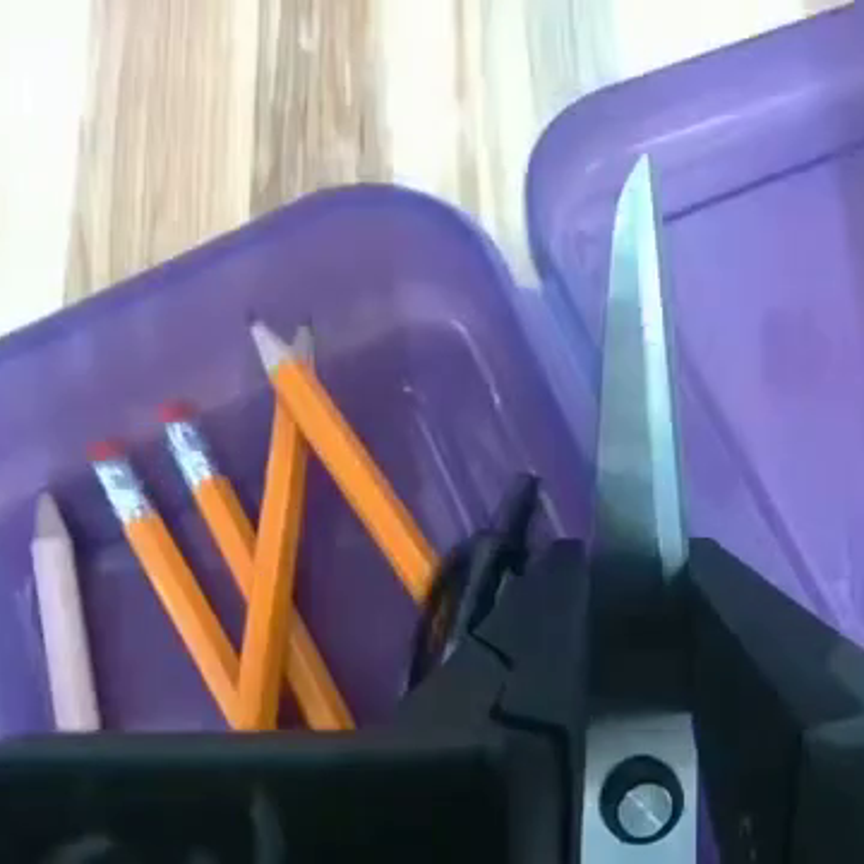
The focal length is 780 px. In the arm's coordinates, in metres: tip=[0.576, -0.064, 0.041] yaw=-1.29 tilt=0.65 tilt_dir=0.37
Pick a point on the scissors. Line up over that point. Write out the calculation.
Scissors: pixel (634, 361)
Where the gripper would land: (624, 568)
Offset right in the picture ~ 0.001 m
Offset up in the picture ~ 0.022 m
Picture right, in the arm's axes = (cos(yaw), sin(yaw)) = (cos(-1.29), sin(-1.29)) = (0.277, -0.961)
Picture up, in the arm's axes = (-sin(yaw), cos(yaw)) = (0.961, 0.277)
Move = offset right * picture right + offset up * picture up = 0.001 * (0.277, -0.961) + 0.022 * (0.961, 0.277) = (0.021, 0.005) m
Goal = tip + move = (0.576, -0.064) + (0.021, 0.005) = (0.597, -0.059) m
Length of the move = sqrt(0.021**2 + 0.005**2) = 0.022 m
Lined up before moving (within 0.02 m)? 0.022 >= 0.02, so no
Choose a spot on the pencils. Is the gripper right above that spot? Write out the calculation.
Pencils: pixel (236, 565)
Where the gripper would land: (624, 568)
Offset right in the picture ~ -0.074 m
Offset up in the picture ~ 0.005 m
Picture right, in the arm's axes = (cos(yaw), sin(yaw)) = (cos(-1.29), sin(-1.29)) = (0.277, -0.961)
Picture up, in the arm's axes = (-sin(yaw), cos(yaw)) = (0.961, 0.277)
Move = offset right * picture right + offset up * picture up = -0.074 * (0.277, -0.961) + 0.005 * (0.961, 0.277) = (-0.016, 0.072) m
Goal = tip + move = (0.576, -0.064) + (-0.016, 0.072) = (0.560, 0.008) m
Length of the move = sqrt((-0.016)**2 + 0.072**2) = 0.074 m
Lined up (within 0.02 m)? 0.074 >= 0.02, so no
